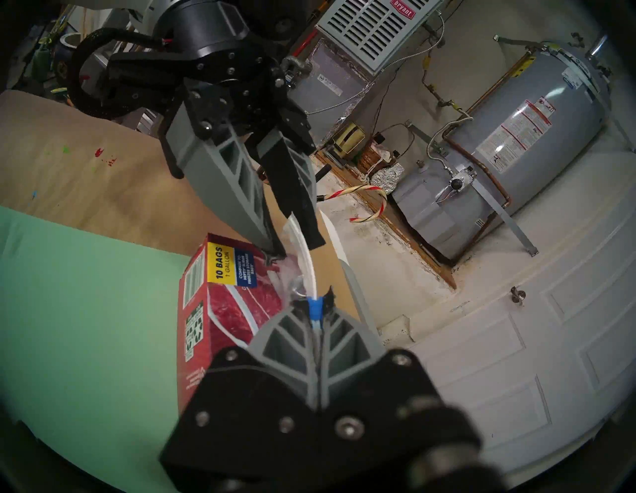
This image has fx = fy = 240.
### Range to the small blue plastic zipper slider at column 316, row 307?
11.2 cm.

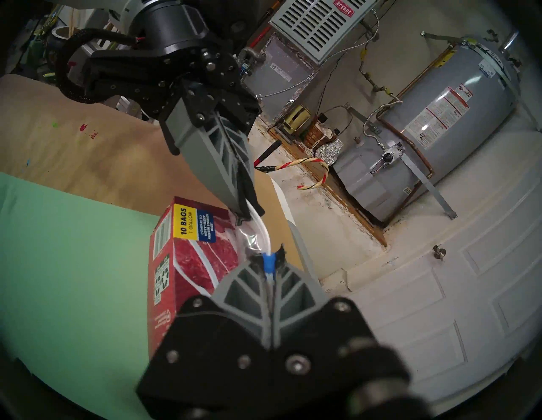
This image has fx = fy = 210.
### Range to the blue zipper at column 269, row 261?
11.5 cm.

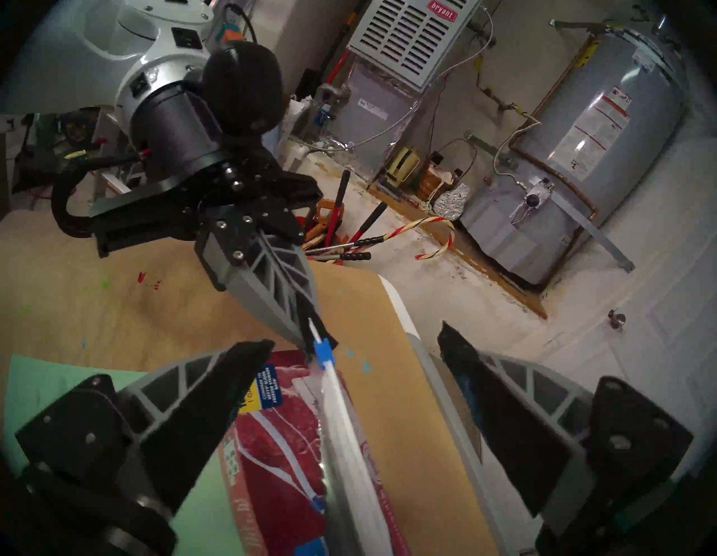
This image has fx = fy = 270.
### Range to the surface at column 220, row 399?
7.8 cm.

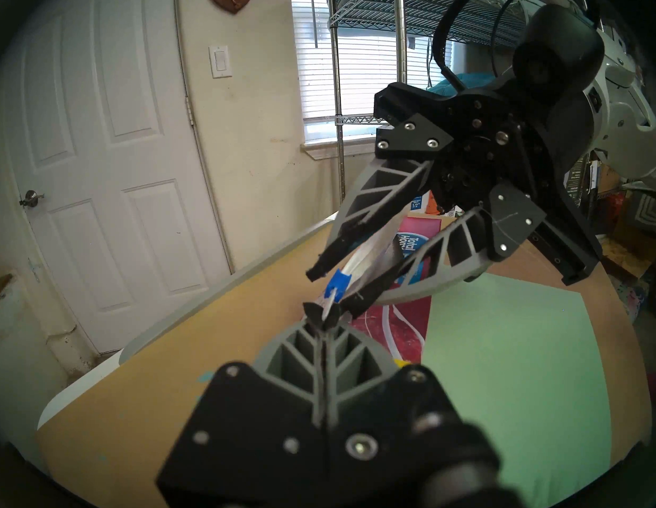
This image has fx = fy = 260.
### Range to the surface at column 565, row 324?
22.6 cm.

